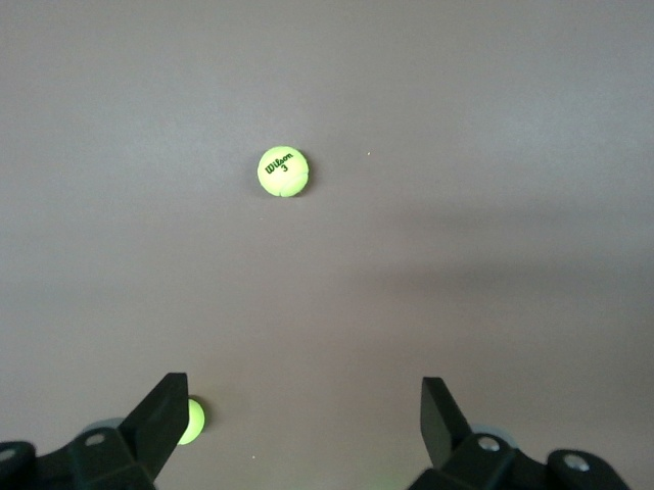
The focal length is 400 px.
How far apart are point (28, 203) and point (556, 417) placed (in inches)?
35.14

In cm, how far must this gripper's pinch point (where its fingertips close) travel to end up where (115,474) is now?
8.4

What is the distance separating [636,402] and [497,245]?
0.352 m

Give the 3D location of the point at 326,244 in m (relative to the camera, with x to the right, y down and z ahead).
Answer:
(-0.006, -0.007, 0.594)

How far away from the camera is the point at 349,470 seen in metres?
0.663

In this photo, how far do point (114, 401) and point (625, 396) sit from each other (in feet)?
2.723

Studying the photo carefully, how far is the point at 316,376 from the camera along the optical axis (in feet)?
2.075

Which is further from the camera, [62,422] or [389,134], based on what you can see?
[62,422]

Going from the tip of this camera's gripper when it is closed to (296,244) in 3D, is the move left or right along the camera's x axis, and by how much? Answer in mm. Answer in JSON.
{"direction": "left", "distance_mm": 40}

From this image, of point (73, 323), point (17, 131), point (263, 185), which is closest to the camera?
point (263, 185)

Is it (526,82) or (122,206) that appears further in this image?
(122,206)

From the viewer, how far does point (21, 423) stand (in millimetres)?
660

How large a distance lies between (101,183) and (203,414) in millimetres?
400

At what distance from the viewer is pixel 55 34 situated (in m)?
0.549

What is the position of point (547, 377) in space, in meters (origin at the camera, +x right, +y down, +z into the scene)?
(0.345, 0.204, 0.625)

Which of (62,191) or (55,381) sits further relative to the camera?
(55,381)

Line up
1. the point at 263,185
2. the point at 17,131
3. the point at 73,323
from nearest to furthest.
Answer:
1. the point at 263,185
2. the point at 17,131
3. the point at 73,323

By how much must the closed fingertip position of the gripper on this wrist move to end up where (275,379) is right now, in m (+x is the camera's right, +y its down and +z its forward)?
(-0.078, 0.146, 0.471)

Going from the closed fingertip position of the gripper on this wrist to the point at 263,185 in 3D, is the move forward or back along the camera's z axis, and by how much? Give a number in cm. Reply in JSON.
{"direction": "forward", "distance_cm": 37.2}

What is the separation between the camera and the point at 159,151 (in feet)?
1.884

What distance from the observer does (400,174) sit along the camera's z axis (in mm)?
573

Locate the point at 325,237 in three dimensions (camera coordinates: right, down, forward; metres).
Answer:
(-0.007, -0.018, 0.592)

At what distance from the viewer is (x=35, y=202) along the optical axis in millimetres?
592

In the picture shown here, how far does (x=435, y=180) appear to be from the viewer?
0.573 m

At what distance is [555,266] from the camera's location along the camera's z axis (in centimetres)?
59.3

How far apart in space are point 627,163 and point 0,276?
37.75 inches

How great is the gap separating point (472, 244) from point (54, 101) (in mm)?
643
